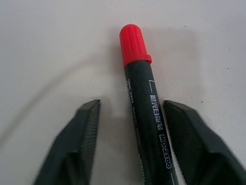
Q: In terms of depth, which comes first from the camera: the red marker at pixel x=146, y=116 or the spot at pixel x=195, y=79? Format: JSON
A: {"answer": "red marker at pixel x=146, y=116"}
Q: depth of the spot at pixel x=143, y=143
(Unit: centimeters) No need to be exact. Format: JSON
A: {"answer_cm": 8}
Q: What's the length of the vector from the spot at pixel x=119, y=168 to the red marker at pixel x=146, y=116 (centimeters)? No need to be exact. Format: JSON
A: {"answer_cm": 4}
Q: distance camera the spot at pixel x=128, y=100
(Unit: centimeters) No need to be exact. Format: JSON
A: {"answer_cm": 10}
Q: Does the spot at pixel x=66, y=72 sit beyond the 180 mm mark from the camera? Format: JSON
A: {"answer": false}
